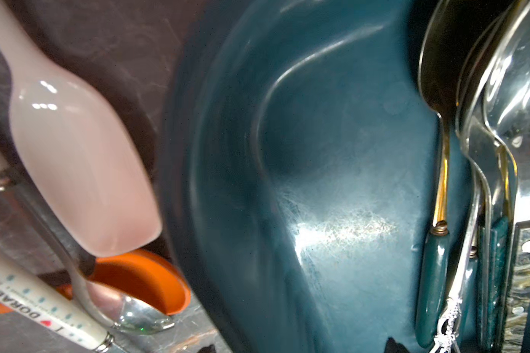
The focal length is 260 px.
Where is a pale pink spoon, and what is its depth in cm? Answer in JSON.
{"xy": [77, 144], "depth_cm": 8.9}
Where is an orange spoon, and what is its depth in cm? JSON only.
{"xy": [145, 278], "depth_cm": 11.4}
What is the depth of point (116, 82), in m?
0.093
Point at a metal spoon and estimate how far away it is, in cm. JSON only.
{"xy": [141, 322], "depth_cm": 12.5}
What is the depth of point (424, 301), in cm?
15.2
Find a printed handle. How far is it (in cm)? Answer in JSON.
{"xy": [18, 298], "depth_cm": 9.9}
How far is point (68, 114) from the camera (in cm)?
8.6
